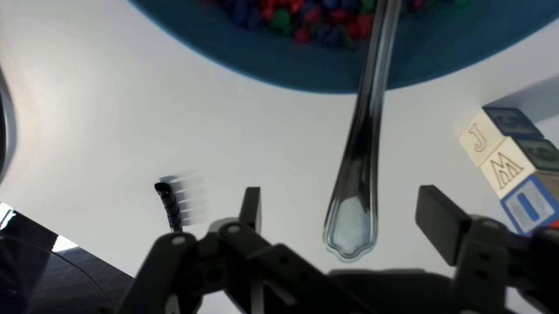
> The blue bowl located at (280, 65) or pixel (135, 240): which one is farther away from the camera?
Looks like pixel (135, 240).
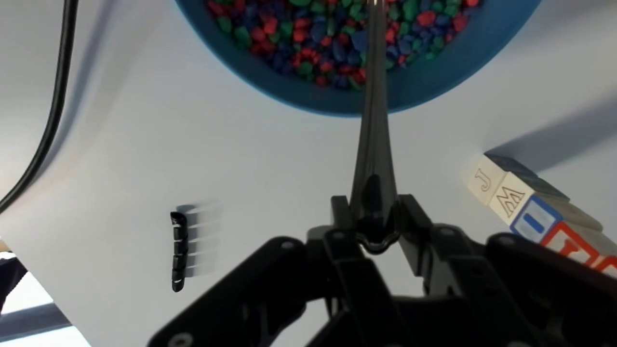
> Pixel (65, 188) or pixel (422, 212): which one is farther away from the camera?
Looks like pixel (65, 188).
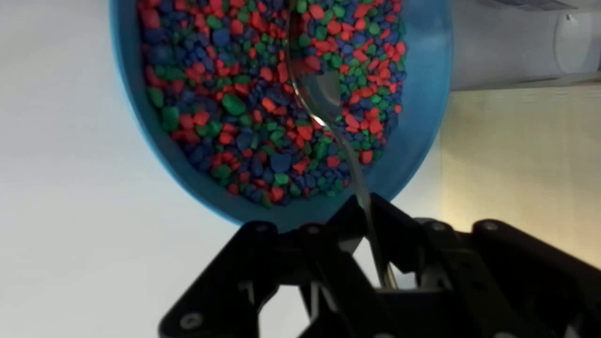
> Pixel (585, 292) or pixel (53, 305): which one is farther away from the camera?
Looks like pixel (53, 305).
